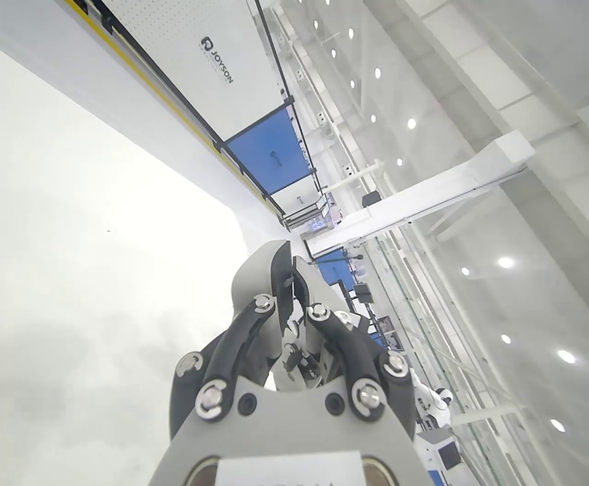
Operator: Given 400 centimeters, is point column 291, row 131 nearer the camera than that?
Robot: yes
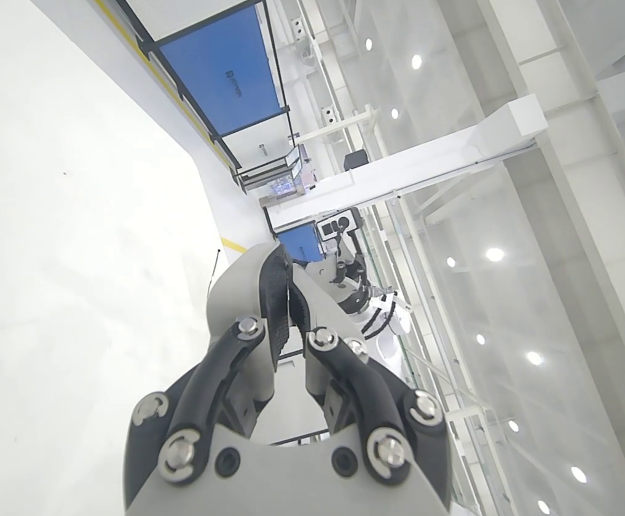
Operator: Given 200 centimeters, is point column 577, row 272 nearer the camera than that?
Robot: no
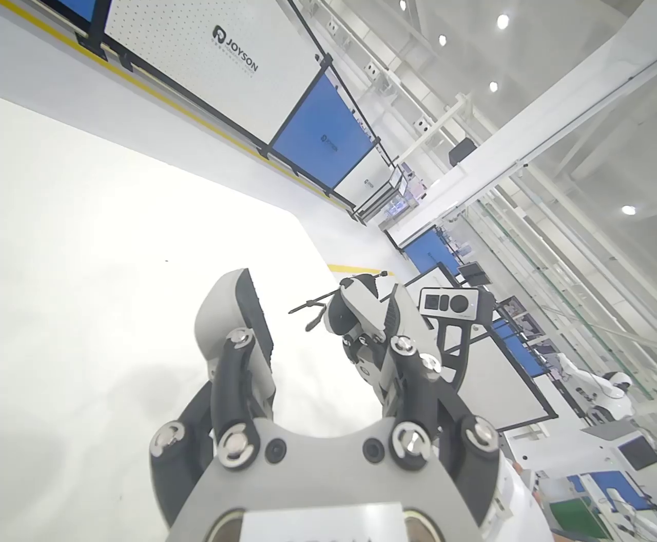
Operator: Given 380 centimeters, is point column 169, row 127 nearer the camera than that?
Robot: yes
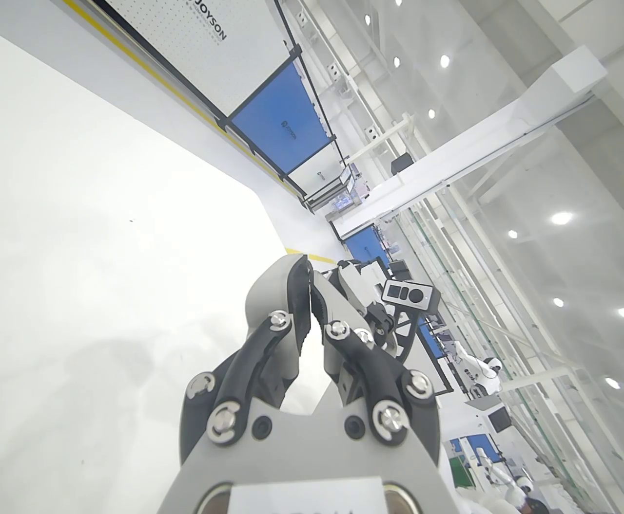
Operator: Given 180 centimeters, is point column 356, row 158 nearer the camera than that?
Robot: no
